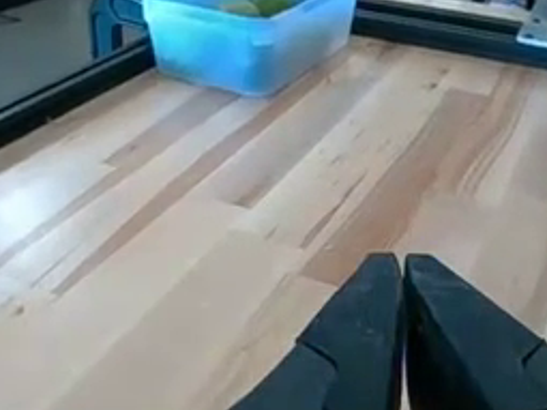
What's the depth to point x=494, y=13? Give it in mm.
around 708 mm
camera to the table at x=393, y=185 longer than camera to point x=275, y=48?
no
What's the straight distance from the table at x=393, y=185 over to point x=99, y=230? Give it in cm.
around 17.9 cm
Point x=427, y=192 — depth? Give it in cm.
around 43.2 cm
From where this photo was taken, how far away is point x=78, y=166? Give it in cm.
around 46.3 cm
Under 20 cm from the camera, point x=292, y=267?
no
